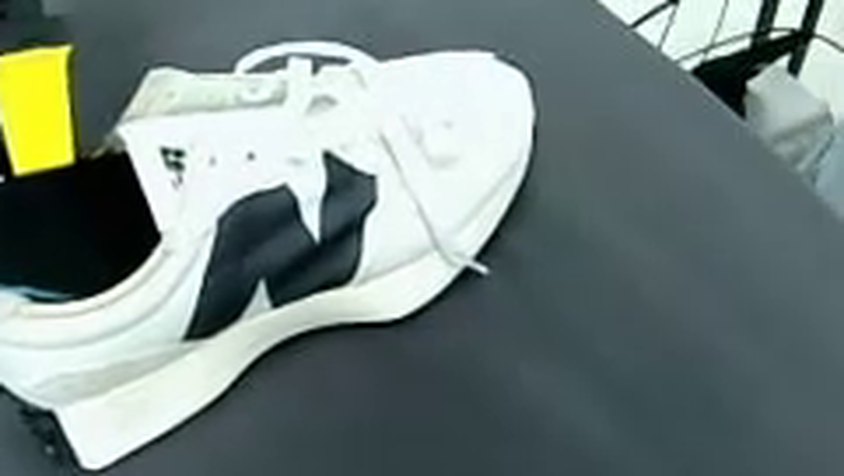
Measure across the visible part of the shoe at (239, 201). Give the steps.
Actual span ≈ 12.4 cm
Endpoints: (175, 70), (303, 330)
Span in the image = √((303 − 175)² + (330 − 70)²) = 290 px
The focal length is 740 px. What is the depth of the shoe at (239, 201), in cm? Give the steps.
Depth = focal length × actual span ÷ span in the image = 740 × 12.4 ÷ 290 = 31.6 cm
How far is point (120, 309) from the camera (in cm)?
26.0
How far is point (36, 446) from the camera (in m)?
0.323
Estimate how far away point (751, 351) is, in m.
0.306
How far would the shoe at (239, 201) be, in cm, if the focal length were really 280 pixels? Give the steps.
Depth = focal length × actual span ÷ span in the image = 280 × 12.4 ÷ 290 = 12.0 cm
